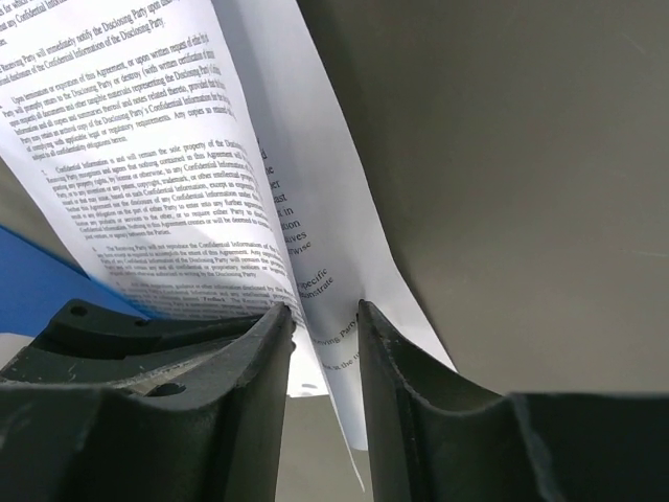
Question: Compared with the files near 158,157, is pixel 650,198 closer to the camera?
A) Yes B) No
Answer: A

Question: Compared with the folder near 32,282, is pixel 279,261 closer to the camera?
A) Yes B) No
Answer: A

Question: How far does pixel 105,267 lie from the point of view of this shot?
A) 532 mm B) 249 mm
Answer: B

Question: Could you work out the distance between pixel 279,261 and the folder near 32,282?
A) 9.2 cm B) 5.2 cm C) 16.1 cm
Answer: C

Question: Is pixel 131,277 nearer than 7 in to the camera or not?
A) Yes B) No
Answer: B

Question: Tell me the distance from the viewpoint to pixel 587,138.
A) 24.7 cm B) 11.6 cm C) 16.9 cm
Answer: B

